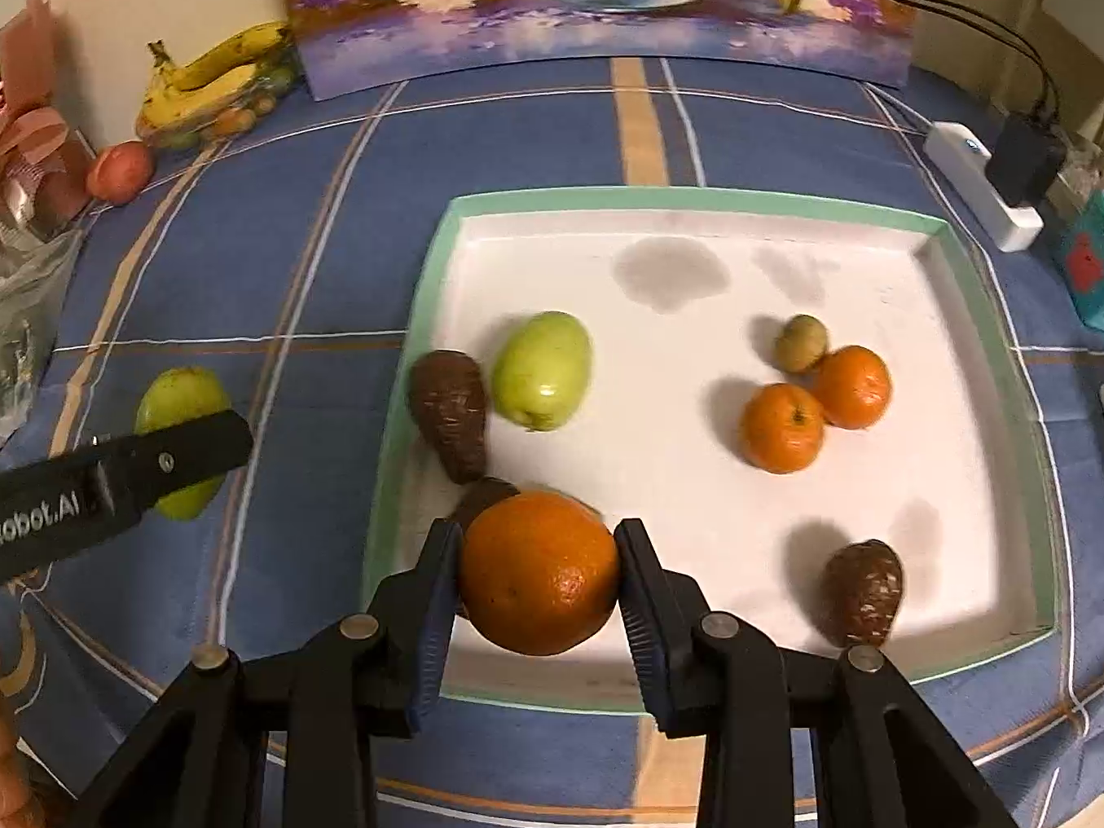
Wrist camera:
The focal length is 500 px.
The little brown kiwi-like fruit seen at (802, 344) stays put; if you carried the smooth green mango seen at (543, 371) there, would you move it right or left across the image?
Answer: right
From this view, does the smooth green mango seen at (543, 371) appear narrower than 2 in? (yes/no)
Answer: yes
